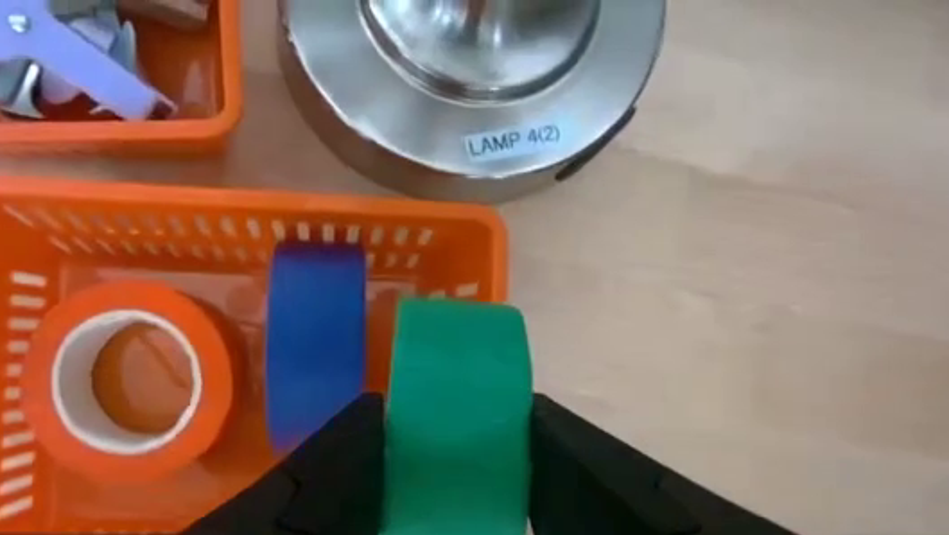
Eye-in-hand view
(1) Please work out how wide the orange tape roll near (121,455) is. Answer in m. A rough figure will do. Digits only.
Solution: 0.06
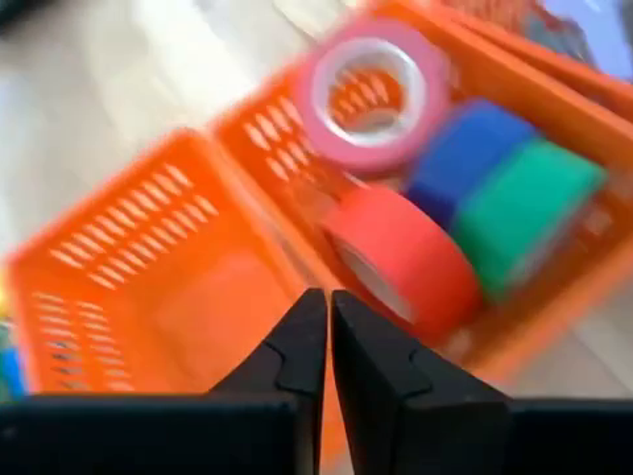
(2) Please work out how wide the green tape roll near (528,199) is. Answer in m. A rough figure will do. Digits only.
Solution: 0.03
